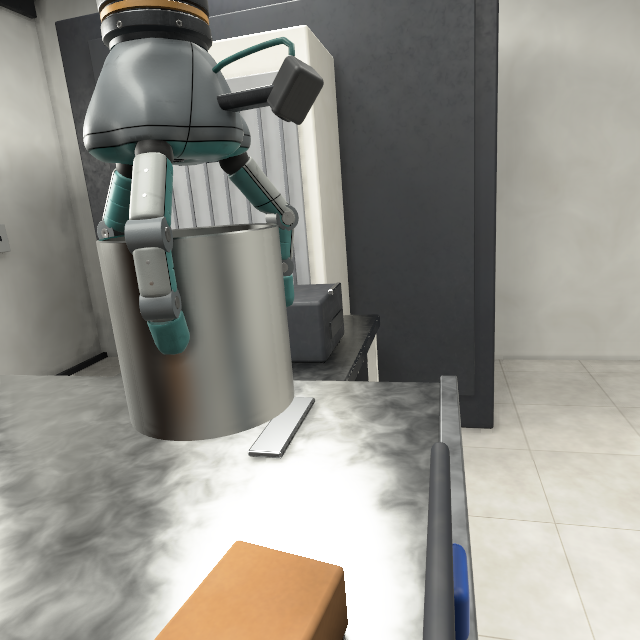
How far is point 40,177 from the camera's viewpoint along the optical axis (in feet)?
12.634

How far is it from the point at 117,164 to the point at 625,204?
11.945ft

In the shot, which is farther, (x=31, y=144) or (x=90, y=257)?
(x=90, y=257)

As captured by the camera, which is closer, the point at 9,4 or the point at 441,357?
the point at 441,357

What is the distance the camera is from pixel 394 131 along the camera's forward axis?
90.36 inches

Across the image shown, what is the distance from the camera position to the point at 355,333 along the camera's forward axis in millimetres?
1962

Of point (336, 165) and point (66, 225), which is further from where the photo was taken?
point (66, 225)

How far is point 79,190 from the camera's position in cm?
411.6

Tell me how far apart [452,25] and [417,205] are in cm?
79.5

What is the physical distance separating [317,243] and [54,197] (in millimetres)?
3047

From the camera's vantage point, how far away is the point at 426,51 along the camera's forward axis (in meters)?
2.174

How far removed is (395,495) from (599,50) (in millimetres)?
3444

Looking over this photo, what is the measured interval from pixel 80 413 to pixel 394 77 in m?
2.017

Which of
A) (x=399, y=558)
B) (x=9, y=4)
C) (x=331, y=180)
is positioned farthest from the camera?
(x=9, y=4)

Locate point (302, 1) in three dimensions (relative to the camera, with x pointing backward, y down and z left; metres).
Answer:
(-2.246, -1.515, 0.083)

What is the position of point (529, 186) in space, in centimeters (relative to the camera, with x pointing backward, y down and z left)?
(-325.9, -92.1, -144.6)

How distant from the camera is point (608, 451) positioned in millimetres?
2288

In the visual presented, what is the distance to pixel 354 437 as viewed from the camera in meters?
0.808

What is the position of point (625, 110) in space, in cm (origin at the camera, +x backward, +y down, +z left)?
(-301.4, -133.7, -195.0)

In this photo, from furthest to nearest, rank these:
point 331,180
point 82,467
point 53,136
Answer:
point 53,136 → point 331,180 → point 82,467

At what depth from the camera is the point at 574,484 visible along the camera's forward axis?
2.061 metres

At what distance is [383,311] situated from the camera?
254.0 cm

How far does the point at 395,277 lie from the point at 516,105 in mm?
1661
